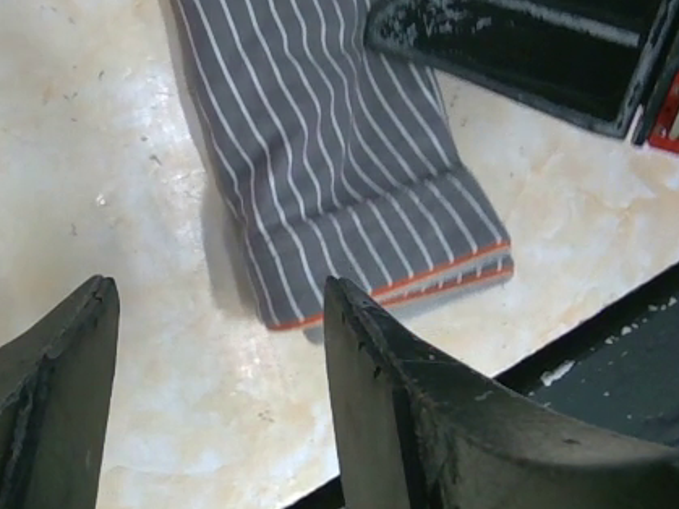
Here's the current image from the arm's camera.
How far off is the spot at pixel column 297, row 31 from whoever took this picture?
20.0 centimeters
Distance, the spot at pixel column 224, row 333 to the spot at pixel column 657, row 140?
12.5 centimeters
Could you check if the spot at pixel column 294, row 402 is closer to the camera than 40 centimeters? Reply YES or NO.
YES
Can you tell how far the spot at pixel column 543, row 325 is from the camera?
28.6 centimeters
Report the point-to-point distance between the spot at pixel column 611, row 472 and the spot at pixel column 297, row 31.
17.4 centimeters
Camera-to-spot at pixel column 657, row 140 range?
17.9 centimeters
